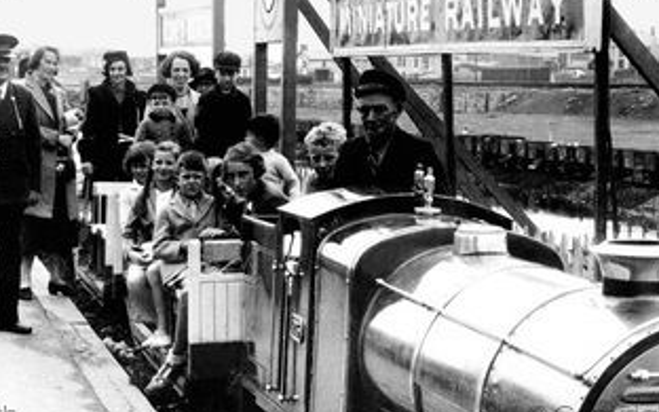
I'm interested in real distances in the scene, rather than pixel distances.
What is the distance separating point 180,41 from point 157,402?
417 inches

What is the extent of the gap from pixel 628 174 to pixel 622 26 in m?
29.6

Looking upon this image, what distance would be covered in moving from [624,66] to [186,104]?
3619 centimetres

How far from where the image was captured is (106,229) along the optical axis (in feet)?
41.5

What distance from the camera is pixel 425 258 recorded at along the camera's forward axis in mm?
6298

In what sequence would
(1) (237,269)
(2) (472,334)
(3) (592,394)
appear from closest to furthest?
(3) (592,394) → (2) (472,334) → (1) (237,269)

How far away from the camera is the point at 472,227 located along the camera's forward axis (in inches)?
240

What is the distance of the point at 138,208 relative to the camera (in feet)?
35.6

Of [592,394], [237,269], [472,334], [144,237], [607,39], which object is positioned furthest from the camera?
[144,237]

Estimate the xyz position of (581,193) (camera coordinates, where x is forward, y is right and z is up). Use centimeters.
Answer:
(3968, 667, 34)

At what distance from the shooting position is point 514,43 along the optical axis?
7.47m

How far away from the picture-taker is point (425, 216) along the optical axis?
667cm

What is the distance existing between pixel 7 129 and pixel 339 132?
3042mm

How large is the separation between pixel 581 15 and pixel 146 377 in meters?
5.56

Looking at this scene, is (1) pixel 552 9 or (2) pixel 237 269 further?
(2) pixel 237 269

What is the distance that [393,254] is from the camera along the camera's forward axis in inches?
252

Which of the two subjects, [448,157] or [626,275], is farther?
[448,157]

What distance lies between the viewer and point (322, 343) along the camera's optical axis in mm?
6844

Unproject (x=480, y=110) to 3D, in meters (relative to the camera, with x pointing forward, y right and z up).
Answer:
(53.87, 5.43, 3.42)

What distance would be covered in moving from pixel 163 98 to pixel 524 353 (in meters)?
8.32

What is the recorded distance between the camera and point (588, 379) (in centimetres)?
445

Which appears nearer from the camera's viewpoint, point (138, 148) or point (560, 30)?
point (560, 30)

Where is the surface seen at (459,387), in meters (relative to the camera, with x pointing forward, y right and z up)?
(5.29, 0.46, -0.64)
